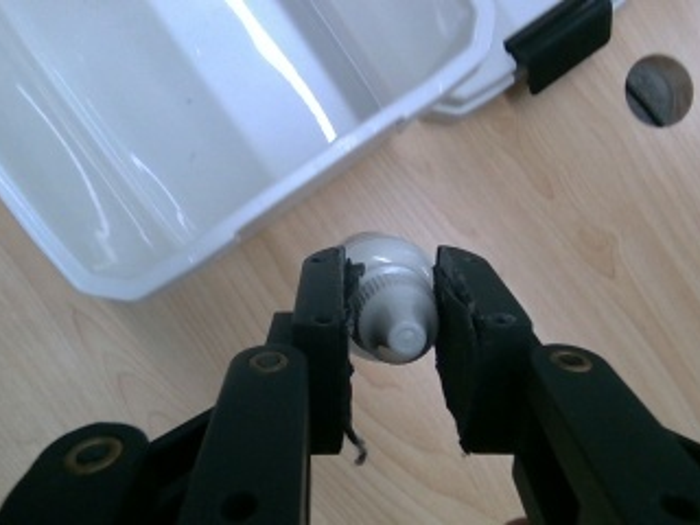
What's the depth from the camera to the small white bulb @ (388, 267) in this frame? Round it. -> Approximately 10 centimetres.
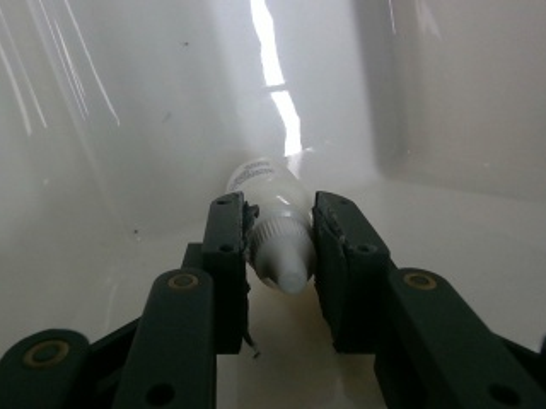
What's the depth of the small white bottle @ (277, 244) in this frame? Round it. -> Approximately 9 centimetres.
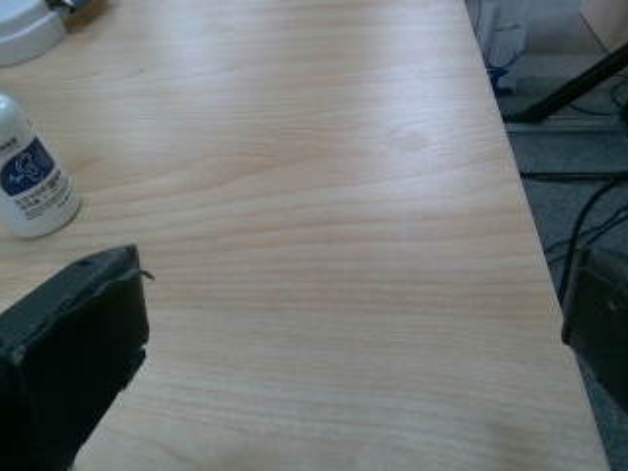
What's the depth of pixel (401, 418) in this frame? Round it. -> Approximately 11 centimetres.
